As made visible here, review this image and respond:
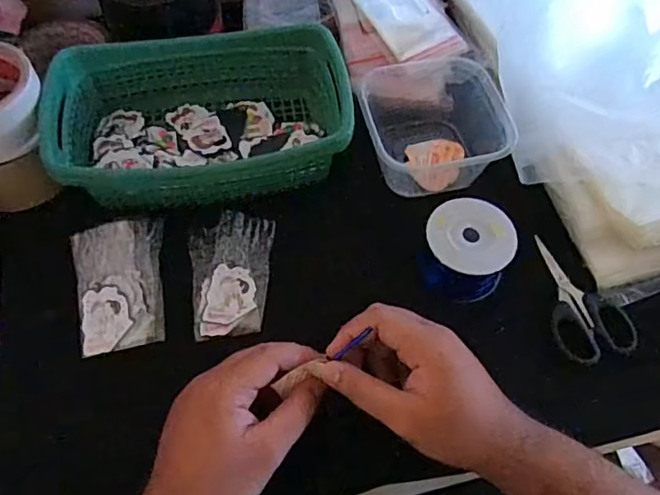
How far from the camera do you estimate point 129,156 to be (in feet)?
1.592

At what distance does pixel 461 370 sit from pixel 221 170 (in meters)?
0.267

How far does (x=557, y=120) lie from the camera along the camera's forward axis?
47.9 cm

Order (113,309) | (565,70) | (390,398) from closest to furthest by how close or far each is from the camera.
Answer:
1. (390,398)
2. (113,309)
3. (565,70)

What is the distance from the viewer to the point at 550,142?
0.481m

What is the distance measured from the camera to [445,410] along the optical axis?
1.125 feet

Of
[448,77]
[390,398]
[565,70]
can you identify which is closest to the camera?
[390,398]

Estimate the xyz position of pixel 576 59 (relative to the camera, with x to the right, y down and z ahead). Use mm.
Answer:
(211, -161, 482)

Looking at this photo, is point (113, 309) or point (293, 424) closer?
point (293, 424)

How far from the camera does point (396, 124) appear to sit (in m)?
0.523

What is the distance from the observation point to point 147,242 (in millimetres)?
453

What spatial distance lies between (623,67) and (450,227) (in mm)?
207

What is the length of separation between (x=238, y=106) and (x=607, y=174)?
331 mm

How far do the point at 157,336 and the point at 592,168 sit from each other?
1.231ft

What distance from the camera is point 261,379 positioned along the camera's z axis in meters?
0.353

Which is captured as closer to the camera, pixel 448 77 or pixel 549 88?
pixel 549 88

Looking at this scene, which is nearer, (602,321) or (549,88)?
(602,321)

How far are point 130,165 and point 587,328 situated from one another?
390mm

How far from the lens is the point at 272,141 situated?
20.01 inches

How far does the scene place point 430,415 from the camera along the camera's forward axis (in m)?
0.345

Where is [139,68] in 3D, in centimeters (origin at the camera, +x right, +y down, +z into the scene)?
(-17.4, -16.4, 51.7)

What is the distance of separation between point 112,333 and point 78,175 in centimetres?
12.9

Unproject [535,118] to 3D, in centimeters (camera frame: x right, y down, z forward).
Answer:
(17.7, -11.1, 48.4)
